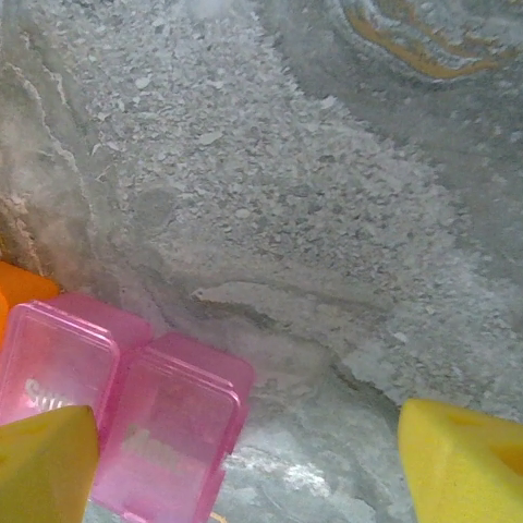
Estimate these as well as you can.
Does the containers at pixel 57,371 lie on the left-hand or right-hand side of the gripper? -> Left.
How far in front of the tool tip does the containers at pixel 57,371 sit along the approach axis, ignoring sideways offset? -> Approximately 0.6 cm.
